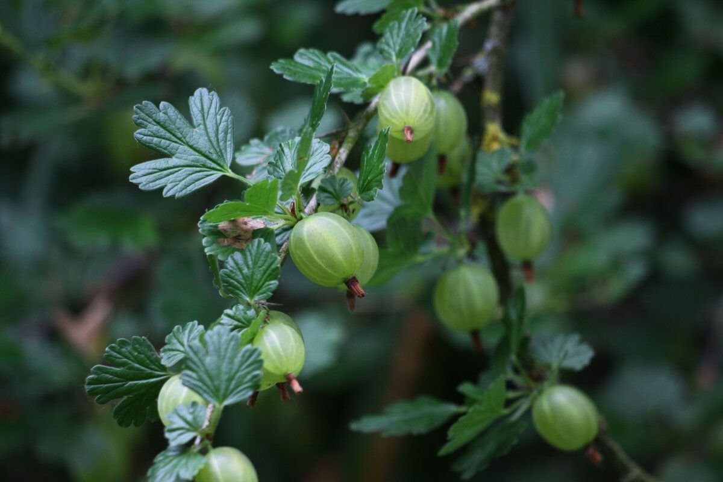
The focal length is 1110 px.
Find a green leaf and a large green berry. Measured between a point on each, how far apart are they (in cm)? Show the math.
Green leaf: pixel (184, 144), depth ≈ 27.1 cm
Large green berry: pixel (279, 349), depth ≈ 24.2 cm
Gap across the image ≈ 5.4 cm
Depth gap = 27.1 − 24.2 = 2.9 cm
Distance = √(gap across the image² + depth gap²) = √(5.4² + 2.9²) = 6.1 cm
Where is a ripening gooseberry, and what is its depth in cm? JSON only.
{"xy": [565, 417], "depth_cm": 31.3}
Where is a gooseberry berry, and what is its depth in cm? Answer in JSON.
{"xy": [328, 250], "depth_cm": 24.8}
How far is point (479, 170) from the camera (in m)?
0.324
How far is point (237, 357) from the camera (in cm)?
23.7
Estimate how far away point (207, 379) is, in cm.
23.9
